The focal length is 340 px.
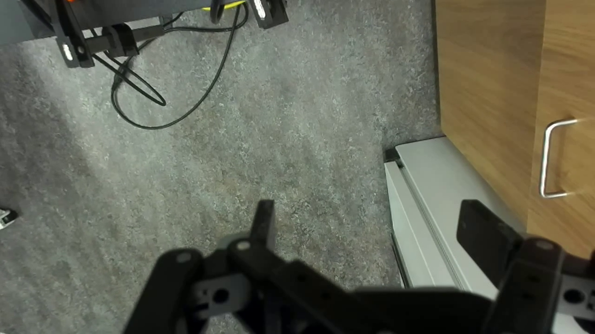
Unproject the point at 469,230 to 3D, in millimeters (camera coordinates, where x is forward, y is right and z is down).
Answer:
(150, 75, 28)

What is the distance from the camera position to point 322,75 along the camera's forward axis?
1153 mm

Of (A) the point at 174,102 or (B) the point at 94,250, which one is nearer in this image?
(A) the point at 174,102

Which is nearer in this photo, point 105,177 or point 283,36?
point 283,36

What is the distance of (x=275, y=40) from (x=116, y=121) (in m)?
0.655

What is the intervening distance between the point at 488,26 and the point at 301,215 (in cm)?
96.2

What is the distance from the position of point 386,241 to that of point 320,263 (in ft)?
0.998

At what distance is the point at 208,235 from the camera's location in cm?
147.9

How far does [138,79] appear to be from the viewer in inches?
45.80

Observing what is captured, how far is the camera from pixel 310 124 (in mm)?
1236

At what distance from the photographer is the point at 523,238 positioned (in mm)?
123

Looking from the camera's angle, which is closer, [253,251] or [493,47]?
[253,251]

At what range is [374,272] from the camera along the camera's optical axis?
1.493 meters

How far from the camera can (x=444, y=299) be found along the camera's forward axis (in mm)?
92

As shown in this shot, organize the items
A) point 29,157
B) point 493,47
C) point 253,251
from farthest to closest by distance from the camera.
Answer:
point 29,157
point 493,47
point 253,251

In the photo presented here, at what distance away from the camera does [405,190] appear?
984 millimetres

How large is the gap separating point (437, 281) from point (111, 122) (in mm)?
1190

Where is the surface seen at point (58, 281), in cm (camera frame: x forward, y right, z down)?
(165.8, -116.8, 55.8)

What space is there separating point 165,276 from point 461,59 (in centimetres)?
87.7

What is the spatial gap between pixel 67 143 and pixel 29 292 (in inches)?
36.93

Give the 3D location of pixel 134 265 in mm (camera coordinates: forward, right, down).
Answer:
(1590, -765, 459)

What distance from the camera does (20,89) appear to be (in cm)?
121.6

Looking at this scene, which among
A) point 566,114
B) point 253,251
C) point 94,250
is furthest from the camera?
point 94,250
